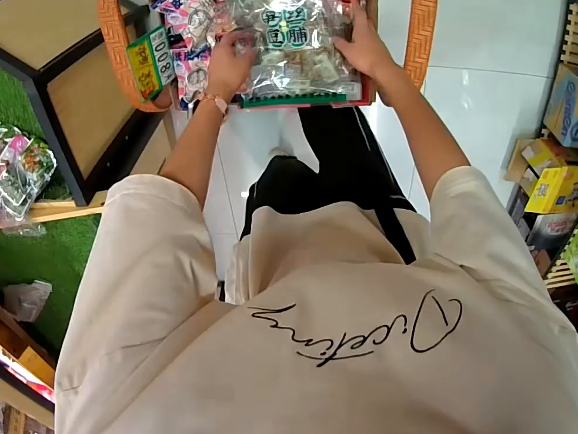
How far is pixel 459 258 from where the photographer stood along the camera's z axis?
1.004ft

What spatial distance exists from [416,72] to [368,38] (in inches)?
4.45

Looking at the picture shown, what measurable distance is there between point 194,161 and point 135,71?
0.828 ft

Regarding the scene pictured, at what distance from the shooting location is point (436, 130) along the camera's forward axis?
1.302ft

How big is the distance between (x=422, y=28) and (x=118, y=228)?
513mm

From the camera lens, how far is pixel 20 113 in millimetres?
627

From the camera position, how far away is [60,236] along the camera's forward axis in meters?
0.795

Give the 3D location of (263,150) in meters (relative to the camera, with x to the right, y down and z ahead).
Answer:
(-0.096, -0.253, 1.364)

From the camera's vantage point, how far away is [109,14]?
17.63 inches

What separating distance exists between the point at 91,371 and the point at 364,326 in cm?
21.0

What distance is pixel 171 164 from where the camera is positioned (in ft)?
1.349

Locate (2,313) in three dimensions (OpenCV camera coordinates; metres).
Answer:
(-0.979, 0.349, 0.928)

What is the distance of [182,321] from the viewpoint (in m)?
0.301

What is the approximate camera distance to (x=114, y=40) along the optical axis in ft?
1.598

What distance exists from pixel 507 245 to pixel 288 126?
1116 mm

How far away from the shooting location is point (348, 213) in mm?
603

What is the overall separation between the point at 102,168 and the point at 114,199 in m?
0.544

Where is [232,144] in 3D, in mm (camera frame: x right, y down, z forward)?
(-217, -283, 1375)
